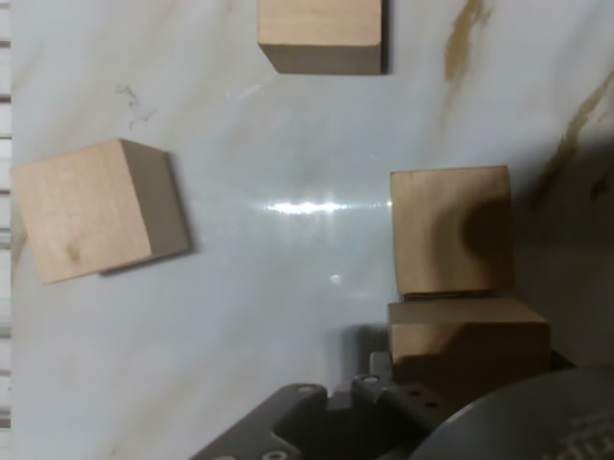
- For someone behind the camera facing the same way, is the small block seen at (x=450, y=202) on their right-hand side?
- Yes
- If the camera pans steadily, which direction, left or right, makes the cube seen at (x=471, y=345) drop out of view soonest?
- Left
